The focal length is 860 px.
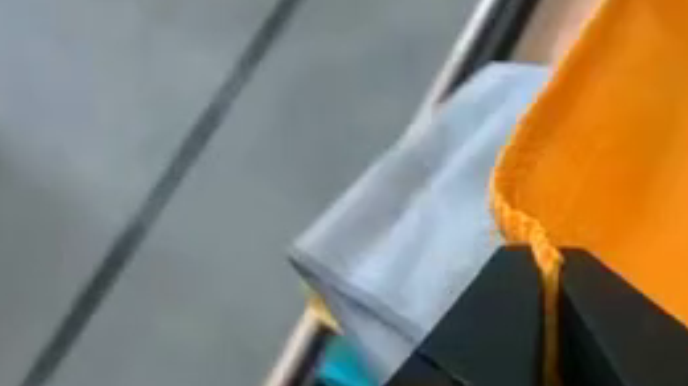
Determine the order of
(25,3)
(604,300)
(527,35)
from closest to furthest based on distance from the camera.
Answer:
(604,300) < (527,35) < (25,3)

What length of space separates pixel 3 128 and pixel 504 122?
7.766ft

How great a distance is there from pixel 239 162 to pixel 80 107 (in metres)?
0.661

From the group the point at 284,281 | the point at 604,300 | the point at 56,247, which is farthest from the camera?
the point at 56,247

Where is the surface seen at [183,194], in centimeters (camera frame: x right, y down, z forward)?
(-34.7, 0.0, 199.5)

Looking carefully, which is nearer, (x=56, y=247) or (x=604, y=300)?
(x=604, y=300)

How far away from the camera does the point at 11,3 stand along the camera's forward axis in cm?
294.1

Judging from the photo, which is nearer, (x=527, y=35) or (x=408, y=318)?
(x=408, y=318)

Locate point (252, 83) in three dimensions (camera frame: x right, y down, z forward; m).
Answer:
(-0.209, -0.264, 2.092)

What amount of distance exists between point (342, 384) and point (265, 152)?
153.1 centimetres

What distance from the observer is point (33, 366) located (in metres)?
1.937

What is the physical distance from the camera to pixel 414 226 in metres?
0.407

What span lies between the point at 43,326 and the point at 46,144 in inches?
23.25

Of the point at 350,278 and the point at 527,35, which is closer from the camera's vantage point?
the point at 350,278

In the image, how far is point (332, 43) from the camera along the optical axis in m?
2.018

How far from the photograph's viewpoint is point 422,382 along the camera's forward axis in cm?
7.0

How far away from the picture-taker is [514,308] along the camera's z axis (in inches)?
3.33

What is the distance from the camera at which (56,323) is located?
1.972m

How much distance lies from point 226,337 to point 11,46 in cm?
151.5

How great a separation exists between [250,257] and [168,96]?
632 millimetres

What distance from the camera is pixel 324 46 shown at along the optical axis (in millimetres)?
2035

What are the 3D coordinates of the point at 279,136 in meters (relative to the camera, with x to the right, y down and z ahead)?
(-0.135, -0.128, 1.935)

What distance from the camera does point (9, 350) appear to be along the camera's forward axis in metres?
2.003
